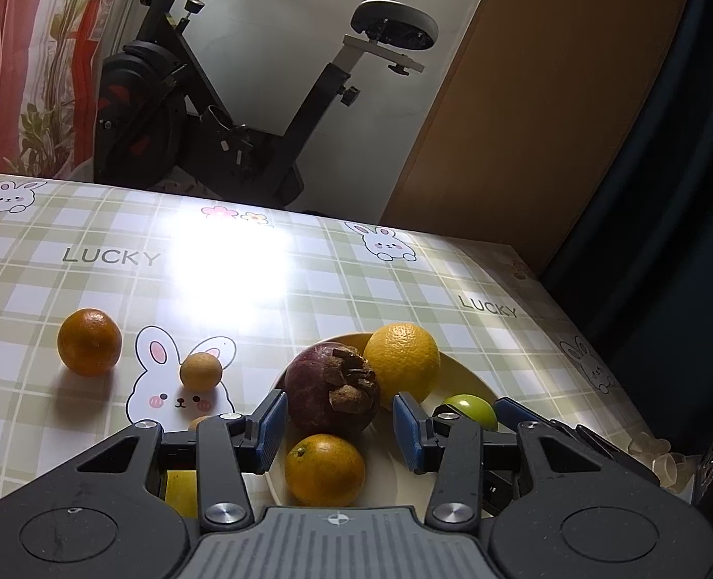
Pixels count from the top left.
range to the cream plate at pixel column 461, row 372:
0.29 meters
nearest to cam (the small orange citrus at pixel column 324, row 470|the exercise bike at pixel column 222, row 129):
the small orange citrus
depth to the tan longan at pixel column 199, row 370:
0.22 meters
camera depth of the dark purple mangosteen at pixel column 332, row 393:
0.20 meters
